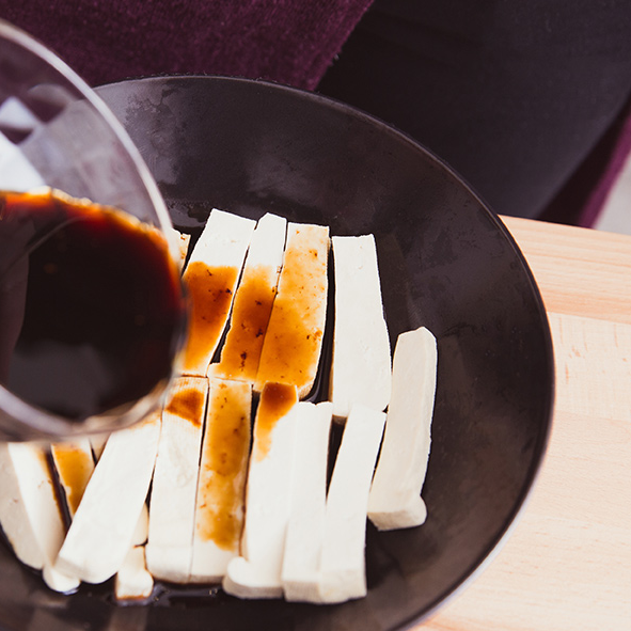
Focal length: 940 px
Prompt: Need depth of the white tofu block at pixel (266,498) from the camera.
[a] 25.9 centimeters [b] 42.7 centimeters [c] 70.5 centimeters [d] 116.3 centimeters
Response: a

